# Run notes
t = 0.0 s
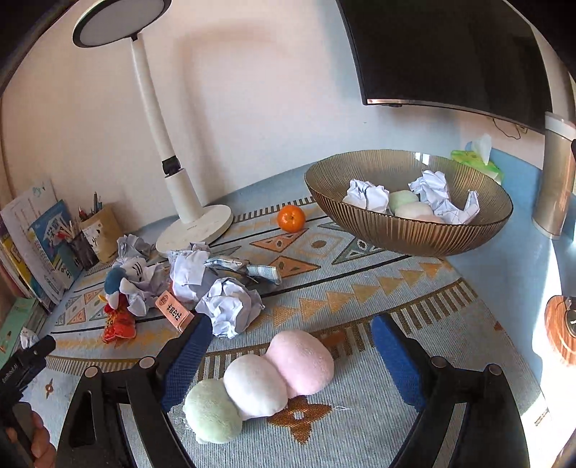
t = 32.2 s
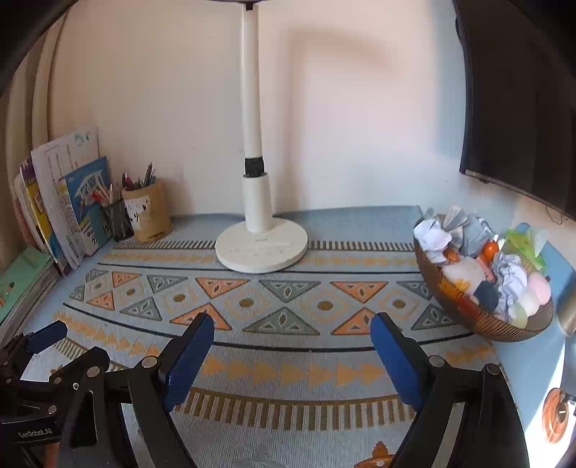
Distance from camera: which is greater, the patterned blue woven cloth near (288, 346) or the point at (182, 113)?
the point at (182, 113)

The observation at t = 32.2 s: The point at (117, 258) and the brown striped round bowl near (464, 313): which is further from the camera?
the point at (117, 258)

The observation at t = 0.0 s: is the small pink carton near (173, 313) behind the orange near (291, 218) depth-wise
no

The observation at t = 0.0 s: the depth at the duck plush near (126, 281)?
around 0.204 meters

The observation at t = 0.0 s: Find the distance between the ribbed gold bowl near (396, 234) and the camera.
around 0.160 meters

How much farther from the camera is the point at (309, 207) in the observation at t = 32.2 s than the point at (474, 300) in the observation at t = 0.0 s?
0.293 meters

